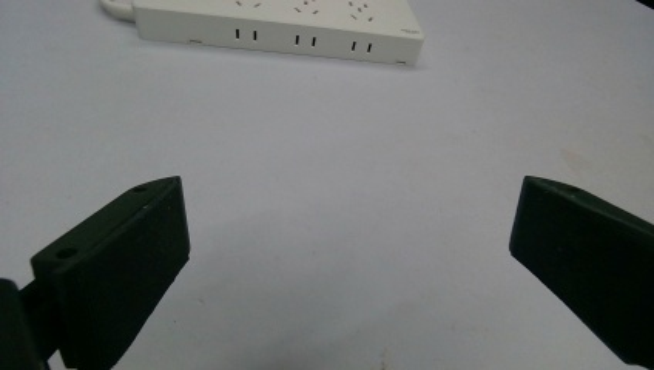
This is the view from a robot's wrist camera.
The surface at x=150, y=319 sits 5.0 inches from the camera.
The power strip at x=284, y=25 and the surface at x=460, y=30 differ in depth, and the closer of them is the power strip at x=284, y=25.
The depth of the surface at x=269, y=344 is 5.1 inches.
